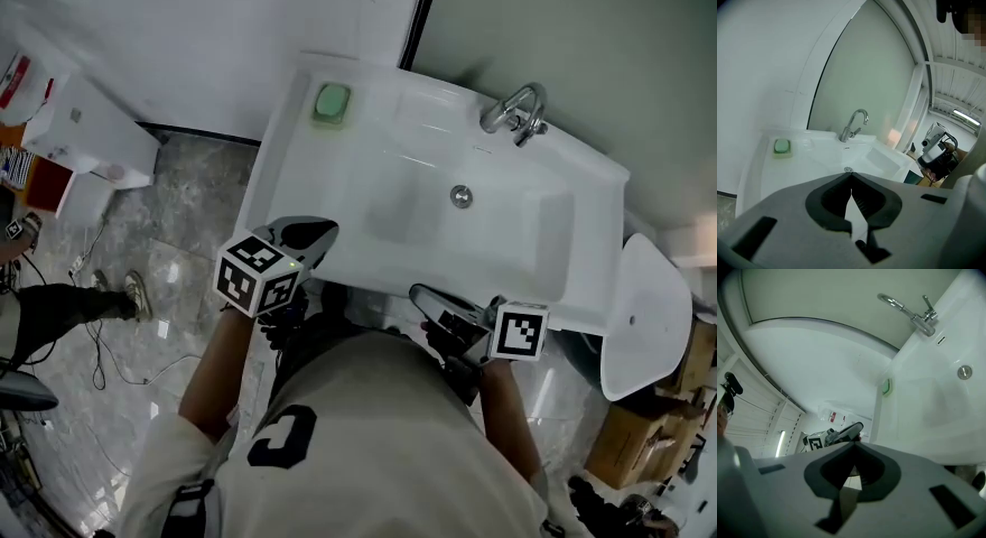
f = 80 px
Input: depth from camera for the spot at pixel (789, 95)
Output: 30.8 centimeters.
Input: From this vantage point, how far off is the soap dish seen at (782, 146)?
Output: 27.3 centimeters.
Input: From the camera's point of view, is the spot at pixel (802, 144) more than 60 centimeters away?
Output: No.
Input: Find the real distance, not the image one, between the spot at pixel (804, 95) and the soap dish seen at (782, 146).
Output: 27.3 centimeters.
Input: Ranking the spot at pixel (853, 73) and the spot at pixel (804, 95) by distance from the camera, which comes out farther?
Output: The spot at pixel (853, 73).
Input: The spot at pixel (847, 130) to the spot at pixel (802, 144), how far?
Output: 30.1 centimeters.
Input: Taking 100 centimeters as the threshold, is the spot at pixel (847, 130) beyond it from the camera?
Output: No.
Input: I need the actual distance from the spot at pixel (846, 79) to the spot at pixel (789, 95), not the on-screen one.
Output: 46.6 centimeters.
